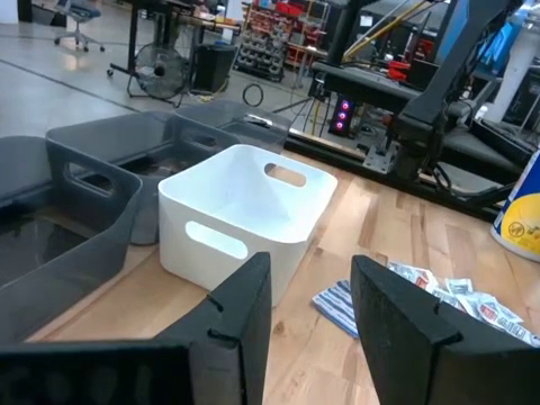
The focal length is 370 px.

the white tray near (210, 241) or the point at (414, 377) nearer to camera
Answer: the point at (414, 377)
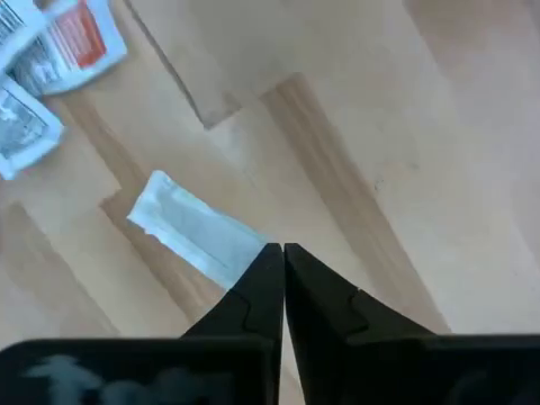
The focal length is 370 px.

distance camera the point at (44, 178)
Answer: 15.0 centimetres
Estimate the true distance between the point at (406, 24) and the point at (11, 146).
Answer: 16.1 centimetres
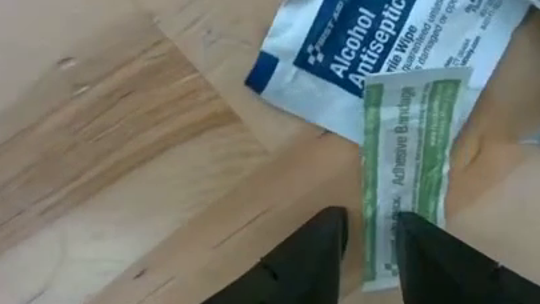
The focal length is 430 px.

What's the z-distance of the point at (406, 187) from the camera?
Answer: 9.5 centimetres
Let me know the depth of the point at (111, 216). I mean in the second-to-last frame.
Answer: 15.4 centimetres
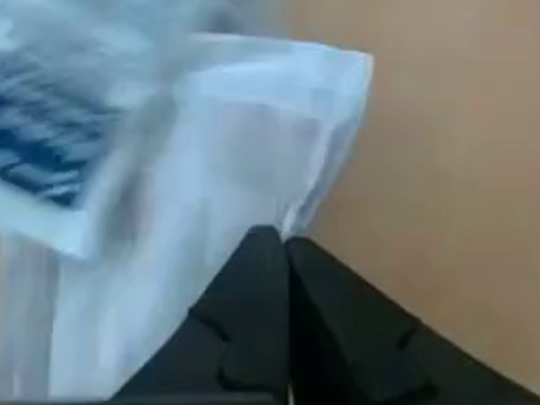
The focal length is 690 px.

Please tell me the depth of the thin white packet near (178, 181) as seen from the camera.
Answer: 12.3 centimetres
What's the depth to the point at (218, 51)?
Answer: 12.3 centimetres
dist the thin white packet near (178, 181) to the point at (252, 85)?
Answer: 2.2 centimetres
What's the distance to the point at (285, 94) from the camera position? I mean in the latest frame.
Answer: 12.4 centimetres
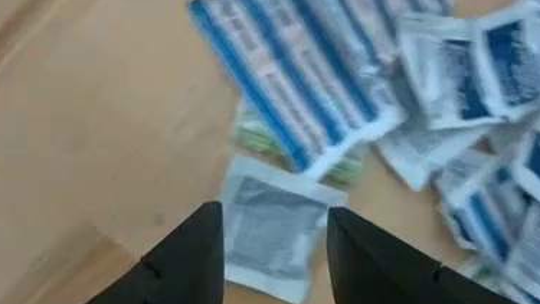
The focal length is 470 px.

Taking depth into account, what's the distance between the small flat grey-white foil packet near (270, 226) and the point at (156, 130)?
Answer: 5.7 centimetres
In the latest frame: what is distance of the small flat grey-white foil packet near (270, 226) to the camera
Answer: 18.0 centimetres
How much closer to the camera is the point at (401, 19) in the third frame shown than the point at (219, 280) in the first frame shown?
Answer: 25.7 centimetres
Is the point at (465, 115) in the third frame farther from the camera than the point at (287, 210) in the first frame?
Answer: no
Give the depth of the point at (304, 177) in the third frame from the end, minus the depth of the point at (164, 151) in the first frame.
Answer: -48.7 centimetres
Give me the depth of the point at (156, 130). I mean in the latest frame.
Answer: 16.8 centimetres
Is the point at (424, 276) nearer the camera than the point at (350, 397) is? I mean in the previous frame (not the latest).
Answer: no
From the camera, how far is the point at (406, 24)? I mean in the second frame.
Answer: 13.7 centimetres
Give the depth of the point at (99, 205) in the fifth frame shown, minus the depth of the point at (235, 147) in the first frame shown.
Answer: -29.2 centimetres
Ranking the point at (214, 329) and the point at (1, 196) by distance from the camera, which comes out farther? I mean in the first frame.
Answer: the point at (1, 196)
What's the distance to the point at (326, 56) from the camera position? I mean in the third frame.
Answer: 8.5 centimetres
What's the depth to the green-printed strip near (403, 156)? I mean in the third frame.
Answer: 9.3 centimetres
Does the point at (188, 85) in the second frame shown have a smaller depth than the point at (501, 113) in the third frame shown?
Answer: no
